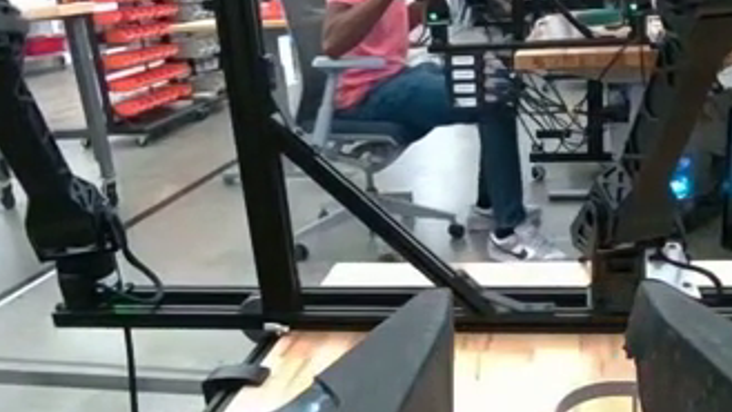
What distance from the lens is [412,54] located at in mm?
2440

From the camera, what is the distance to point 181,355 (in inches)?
88.50

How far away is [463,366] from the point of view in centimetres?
68.6

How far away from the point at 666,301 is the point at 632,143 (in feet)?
1.93

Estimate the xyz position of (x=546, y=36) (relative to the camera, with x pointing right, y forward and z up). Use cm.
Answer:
(59.2, 231.1, 55.4)

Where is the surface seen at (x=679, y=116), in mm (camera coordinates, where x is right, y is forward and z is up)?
(266, 584, 76)

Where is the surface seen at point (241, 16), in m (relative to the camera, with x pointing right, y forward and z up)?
(-0.114, 0.703, 0.178)

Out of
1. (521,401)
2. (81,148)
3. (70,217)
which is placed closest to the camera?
(521,401)

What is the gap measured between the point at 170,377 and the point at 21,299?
1.00 m

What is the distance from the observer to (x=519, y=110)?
2.29m

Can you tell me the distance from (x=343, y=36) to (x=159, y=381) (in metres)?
1.13

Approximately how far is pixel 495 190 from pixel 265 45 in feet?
6.23

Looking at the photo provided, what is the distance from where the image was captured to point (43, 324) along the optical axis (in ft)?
8.54

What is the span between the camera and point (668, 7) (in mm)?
523

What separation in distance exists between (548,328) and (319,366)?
233mm

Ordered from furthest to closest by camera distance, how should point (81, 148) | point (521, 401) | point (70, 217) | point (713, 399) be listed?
point (81, 148) → point (70, 217) → point (521, 401) → point (713, 399)

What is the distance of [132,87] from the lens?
4875 mm

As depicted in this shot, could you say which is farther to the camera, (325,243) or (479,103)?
(325,243)

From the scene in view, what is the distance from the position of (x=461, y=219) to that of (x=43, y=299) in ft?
5.15

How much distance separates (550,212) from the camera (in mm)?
3186

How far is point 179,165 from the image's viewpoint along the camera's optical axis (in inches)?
167.10

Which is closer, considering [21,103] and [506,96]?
[21,103]

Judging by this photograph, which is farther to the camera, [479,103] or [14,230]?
[14,230]
